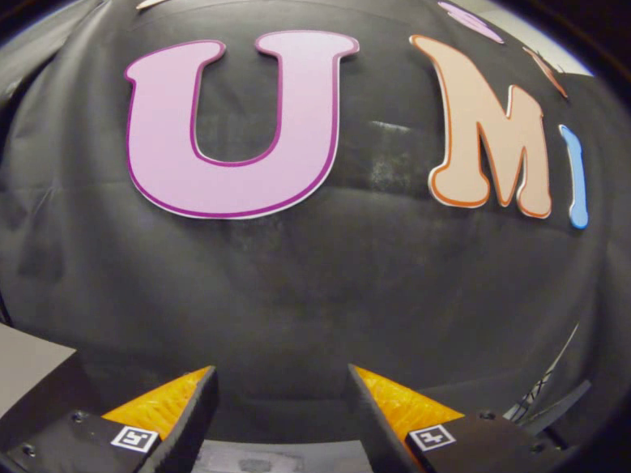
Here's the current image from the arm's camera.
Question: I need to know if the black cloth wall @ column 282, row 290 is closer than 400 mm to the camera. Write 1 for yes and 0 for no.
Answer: 1

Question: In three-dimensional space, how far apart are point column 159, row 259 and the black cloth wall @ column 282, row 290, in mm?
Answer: 114 mm

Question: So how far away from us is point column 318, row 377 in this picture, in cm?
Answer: 24.3 cm

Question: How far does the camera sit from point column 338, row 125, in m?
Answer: 0.187 m

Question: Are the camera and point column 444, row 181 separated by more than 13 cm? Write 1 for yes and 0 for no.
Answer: 1

